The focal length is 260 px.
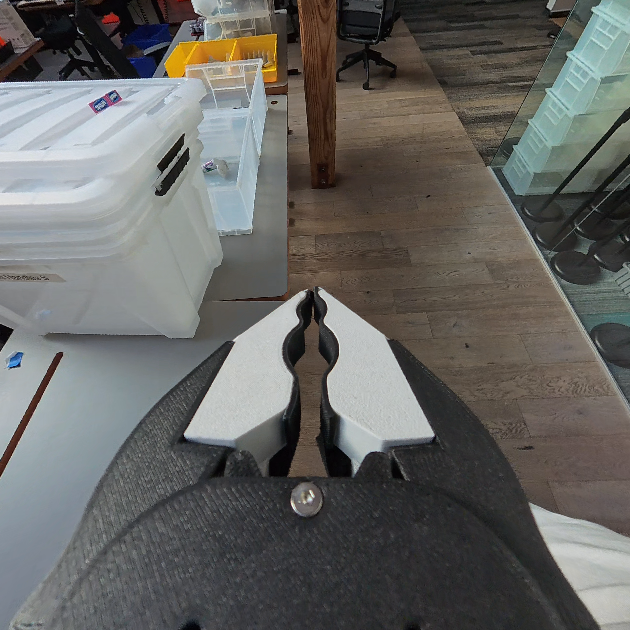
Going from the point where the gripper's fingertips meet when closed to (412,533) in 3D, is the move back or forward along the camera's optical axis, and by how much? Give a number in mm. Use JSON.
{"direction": "back", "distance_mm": 107}

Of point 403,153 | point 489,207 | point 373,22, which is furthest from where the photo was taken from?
point 373,22

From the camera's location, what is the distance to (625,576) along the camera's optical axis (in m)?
0.24

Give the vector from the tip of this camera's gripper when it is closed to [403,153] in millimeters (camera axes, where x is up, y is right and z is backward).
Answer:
(1360, 752, -2094)

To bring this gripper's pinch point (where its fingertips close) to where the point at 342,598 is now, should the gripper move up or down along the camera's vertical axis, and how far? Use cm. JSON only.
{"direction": "down", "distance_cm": 5.6}

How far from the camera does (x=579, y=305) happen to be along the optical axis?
4.836ft

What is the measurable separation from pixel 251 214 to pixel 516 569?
0.95 meters

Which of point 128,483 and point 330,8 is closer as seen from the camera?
point 128,483

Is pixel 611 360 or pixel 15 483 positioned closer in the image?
pixel 15 483

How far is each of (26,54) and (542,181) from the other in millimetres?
3696

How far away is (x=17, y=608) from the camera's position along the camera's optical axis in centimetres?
44.7

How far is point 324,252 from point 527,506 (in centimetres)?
178.0

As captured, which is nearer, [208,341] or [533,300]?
[208,341]

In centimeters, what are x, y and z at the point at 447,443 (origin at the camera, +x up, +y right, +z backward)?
(-3.1, 3.2, -6.3)

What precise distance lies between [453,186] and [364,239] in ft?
2.86

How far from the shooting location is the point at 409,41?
11.176 feet

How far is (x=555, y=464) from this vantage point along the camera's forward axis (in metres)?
1.12

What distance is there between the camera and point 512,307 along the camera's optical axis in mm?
1493

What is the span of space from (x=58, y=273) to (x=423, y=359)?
139.8 cm

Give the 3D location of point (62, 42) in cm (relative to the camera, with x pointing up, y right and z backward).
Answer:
(299.5, -277.2, -290.5)

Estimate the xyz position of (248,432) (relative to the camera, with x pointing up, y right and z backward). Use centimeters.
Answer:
(-2.9, -1.7, -6.6)

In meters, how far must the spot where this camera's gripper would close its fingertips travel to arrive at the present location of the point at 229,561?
0.12

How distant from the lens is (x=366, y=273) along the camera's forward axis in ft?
5.47

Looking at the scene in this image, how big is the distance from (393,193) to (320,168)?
1.912 ft

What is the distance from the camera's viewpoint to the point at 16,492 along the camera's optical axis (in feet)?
1.74

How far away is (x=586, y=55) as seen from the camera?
55.09 inches

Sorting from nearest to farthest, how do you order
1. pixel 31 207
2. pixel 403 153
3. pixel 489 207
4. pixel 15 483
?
pixel 31 207, pixel 15 483, pixel 489 207, pixel 403 153
